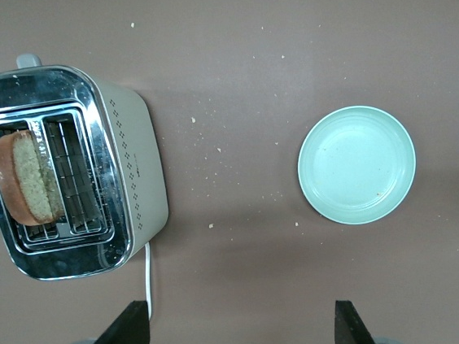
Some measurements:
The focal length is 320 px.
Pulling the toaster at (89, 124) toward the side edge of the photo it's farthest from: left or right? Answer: right
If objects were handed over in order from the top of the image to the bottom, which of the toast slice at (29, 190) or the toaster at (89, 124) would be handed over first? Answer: the toaster
